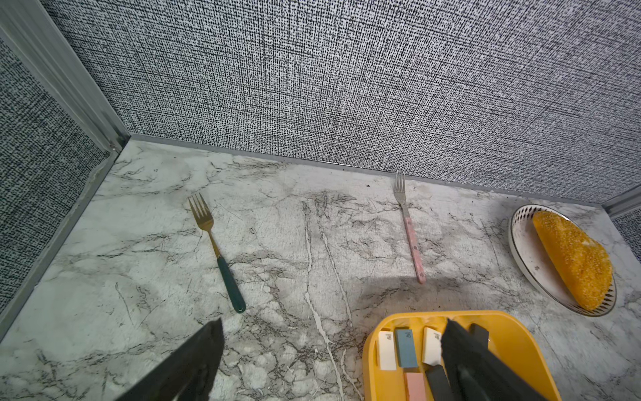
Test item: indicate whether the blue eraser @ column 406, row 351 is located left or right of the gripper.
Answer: right
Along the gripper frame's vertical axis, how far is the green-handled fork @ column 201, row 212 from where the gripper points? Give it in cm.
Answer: down 8.7 centimetres
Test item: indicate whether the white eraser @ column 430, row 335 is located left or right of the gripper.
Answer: right
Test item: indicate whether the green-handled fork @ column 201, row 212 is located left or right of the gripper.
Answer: left
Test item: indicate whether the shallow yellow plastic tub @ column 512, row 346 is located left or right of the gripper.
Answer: right
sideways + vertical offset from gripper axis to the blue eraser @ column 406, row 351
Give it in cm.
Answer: right 10.7 centimetres, down 21.9 centimetres
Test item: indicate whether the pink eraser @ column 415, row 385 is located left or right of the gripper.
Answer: right
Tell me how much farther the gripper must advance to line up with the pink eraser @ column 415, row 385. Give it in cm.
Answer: 10.0 centimetres
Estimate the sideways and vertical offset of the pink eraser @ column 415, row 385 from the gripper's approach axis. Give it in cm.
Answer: right 11.5 centimetres, down 24.4 centimetres
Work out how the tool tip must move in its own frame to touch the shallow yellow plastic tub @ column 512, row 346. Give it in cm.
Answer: right 26.1 centimetres, down 22.2 centimetres, forward 13.4 centimetres
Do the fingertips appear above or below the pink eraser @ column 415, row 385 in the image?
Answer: above
